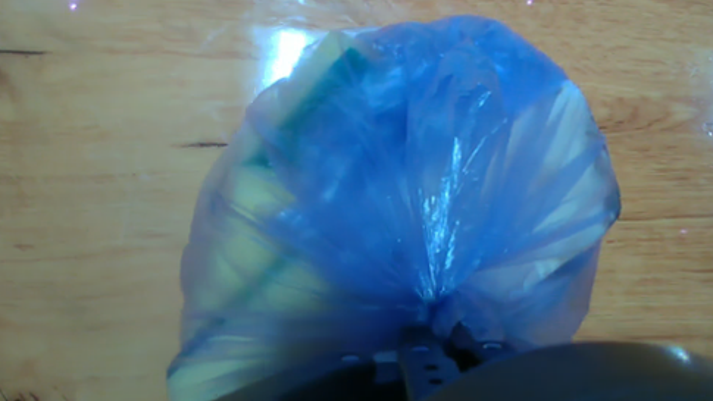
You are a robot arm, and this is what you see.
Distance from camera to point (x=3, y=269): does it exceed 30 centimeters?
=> Yes
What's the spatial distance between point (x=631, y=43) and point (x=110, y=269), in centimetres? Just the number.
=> 37.7
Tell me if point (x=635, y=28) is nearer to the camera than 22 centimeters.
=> No
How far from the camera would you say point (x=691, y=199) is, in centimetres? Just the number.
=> 45.7
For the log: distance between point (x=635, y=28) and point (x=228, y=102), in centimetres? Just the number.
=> 27.5
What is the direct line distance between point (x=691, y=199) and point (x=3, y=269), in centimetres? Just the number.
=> 45.8
